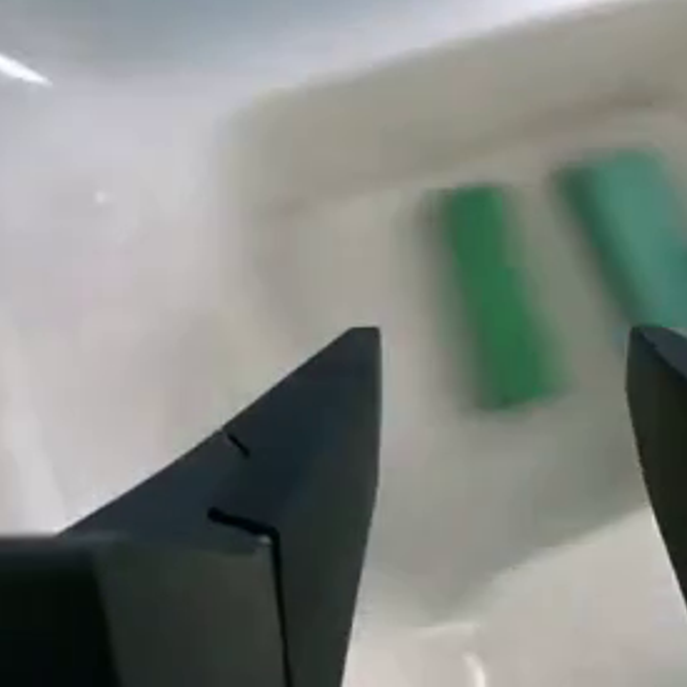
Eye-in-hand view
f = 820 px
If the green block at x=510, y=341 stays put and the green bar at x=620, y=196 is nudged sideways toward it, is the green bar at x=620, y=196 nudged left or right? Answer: left
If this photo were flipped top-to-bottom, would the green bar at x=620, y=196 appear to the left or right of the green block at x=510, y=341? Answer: right
